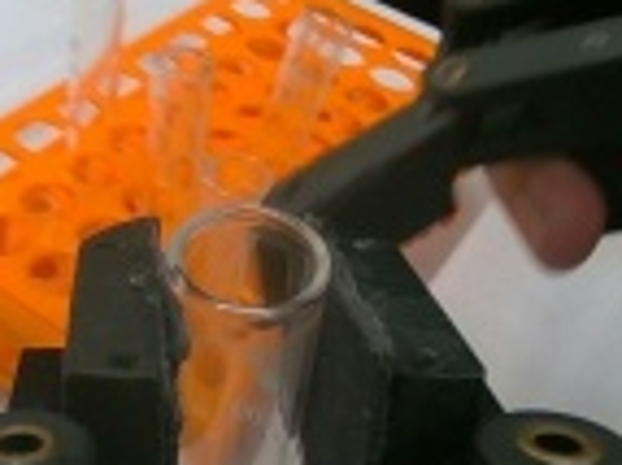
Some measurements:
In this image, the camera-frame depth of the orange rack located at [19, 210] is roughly 27.3 centimetres.
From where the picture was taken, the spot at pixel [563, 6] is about 19.1 centimetres away.
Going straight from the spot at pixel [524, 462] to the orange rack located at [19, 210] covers 22.5 centimetres.
